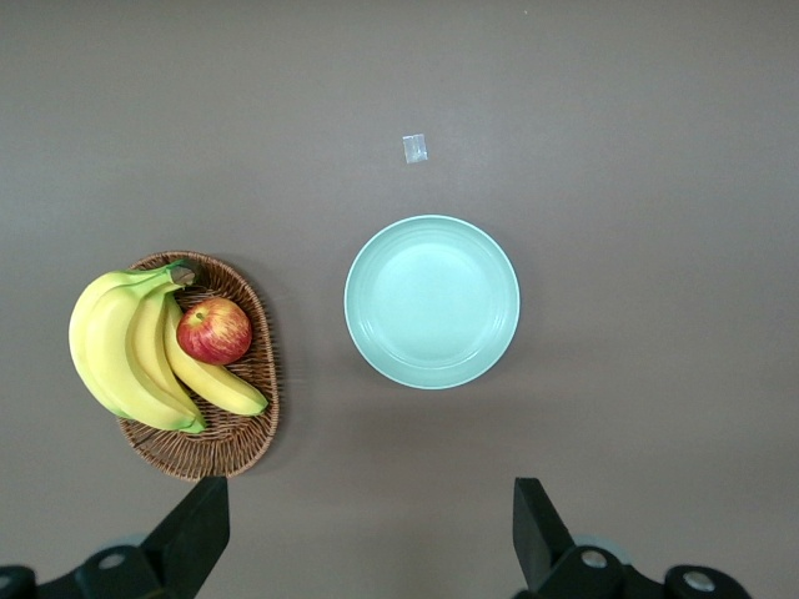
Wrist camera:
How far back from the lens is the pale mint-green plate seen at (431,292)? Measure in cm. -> 56.2 cm
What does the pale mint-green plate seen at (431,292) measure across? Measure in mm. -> 195 mm
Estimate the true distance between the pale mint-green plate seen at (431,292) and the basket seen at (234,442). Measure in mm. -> 302 mm
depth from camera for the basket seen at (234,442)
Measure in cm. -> 59.0 cm
